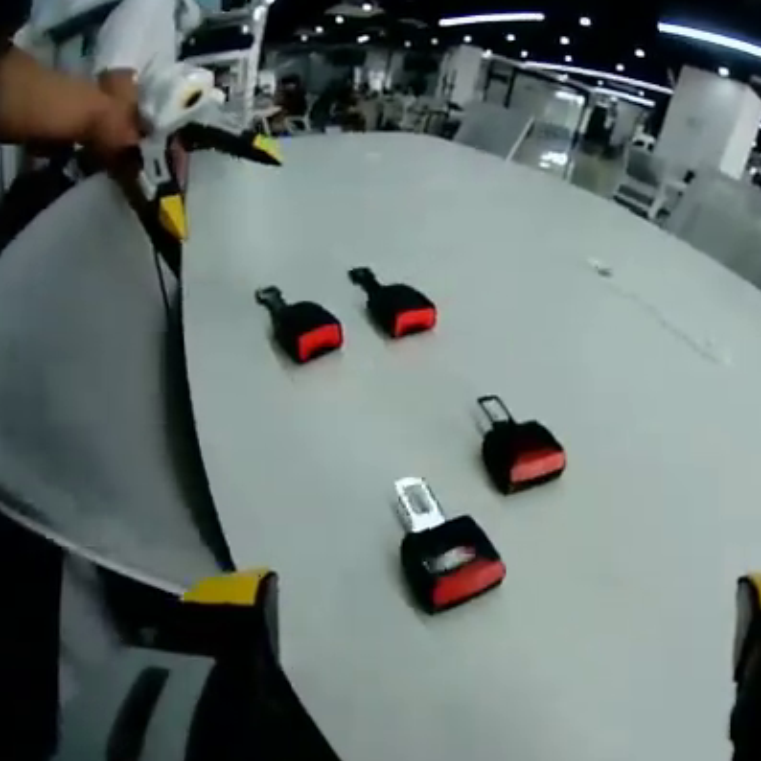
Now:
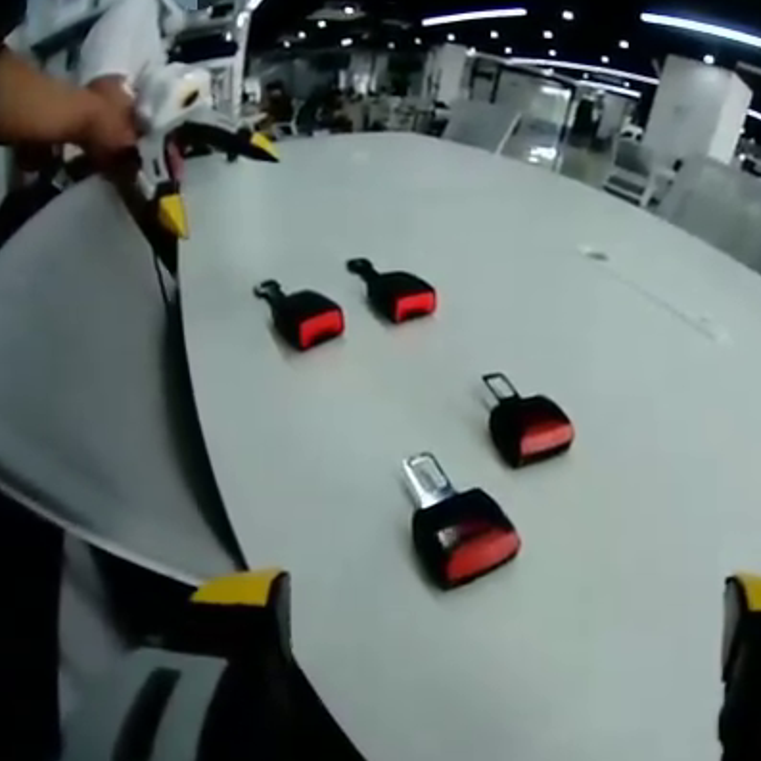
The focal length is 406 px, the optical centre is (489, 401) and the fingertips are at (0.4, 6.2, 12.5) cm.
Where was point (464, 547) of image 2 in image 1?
[450, 574]
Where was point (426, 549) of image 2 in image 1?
[414, 574]
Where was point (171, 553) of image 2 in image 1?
[165, 566]
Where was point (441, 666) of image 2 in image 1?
[426, 687]
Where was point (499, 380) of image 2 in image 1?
[494, 403]
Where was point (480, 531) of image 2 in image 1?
[466, 559]
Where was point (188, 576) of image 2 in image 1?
[183, 590]
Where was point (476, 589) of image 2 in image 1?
[462, 614]
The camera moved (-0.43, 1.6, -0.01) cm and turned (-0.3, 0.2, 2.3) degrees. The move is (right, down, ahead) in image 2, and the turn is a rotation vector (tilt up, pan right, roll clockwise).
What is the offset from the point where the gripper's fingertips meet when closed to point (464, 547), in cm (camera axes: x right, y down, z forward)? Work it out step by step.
Match in image 1: (450, 574)
Lens distortion: too large to triangulate
Estimated depth: about 20.1 cm
Right of the camera: about -1.3 cm
Down from the camera: about 7.6 cm
From the fingertips = (right, down, depth) - fingertips = (-1.3, 7.6, 20.1) - (0.4, 6.2, 12.5) = (-1.7, 1.4, 7.6) cm
Between the fingers? no
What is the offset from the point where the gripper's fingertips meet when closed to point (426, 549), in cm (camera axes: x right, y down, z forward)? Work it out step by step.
Match in image 1: (414, 574)
Lens distortion: too large to triangulate
Estimated depth: about 20.8 cm
Right of the camera: about -3.4 cm
Down from the camera: about 8.0 cm
From the fingertips = (right, down, depth) - fingertips = (-3.4, 8.0, 20.8) - (0.4, 6.2, 12.5) = (-3.8, 1.8, 8.3) cm
Between the fingers? no
